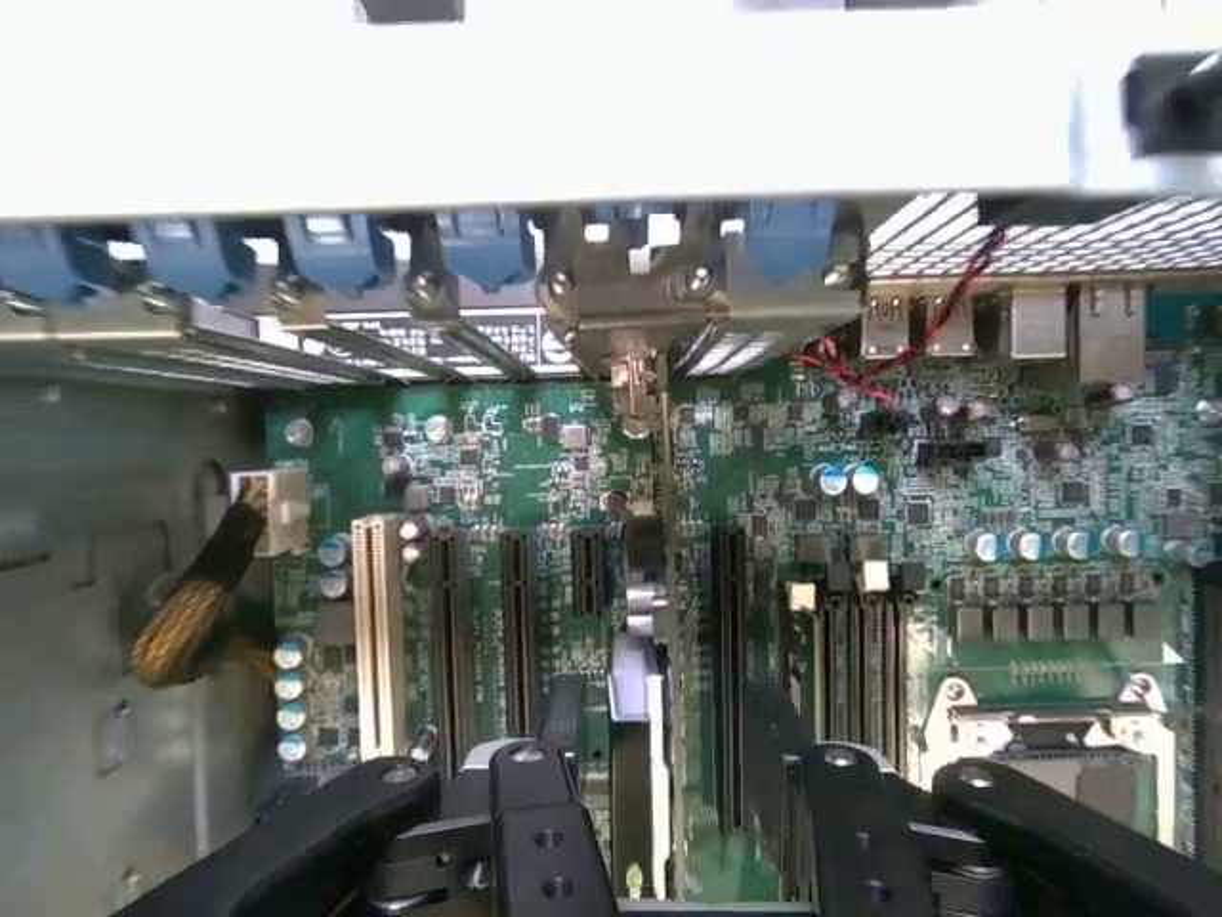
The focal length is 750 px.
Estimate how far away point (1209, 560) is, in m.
0.22
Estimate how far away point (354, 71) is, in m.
0.07
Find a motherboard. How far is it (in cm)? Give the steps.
Location: (936, 574)
Opposite edges: (282, 674), (1196, 571)
Size in pixels = sqrt((1196 - 282)^2 + (674 - 571)^2) = 920 px
Physical size: about 27.3 cm
Distance = focal length * physical size / size in pixels = 750 * 27.3 / 920 = 22.3 cm
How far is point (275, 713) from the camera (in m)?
0.23
